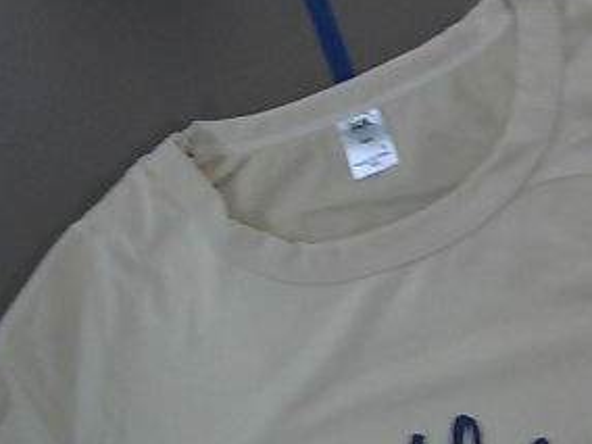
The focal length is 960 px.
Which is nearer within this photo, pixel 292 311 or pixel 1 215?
pixel 292 311

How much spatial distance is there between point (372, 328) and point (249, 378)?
0.063m

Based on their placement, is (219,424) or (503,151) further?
(219,424)

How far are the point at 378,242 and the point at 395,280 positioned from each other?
0.017 m

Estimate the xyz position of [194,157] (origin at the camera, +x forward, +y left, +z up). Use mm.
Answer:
(440, 45, 29)

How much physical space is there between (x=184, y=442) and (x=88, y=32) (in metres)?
0.194

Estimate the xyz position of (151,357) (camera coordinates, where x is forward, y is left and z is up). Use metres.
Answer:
(0.460, 0.065, -0.061)

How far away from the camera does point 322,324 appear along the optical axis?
42.3cm

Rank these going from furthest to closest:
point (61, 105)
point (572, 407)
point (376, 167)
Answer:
point (61, 105)
point (376, 167)
point (572, 407)

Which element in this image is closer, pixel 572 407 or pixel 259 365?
pixel 572 407

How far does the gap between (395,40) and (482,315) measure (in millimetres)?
120

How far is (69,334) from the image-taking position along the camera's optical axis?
474 millimetres

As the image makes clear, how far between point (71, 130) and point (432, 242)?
18.3 cm

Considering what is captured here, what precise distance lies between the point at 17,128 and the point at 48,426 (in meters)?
0.142

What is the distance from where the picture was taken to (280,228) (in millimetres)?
429

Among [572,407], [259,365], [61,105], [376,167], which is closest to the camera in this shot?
[572,407]

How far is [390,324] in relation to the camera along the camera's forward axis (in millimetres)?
410

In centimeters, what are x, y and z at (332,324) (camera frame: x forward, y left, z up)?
(42.1, -1.6, -4.3)

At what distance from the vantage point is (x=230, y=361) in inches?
17.46

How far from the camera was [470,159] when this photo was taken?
0.392m

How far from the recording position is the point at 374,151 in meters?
0.408

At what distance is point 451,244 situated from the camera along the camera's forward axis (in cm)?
39.6

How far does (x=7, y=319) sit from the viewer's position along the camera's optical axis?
1.583 ft
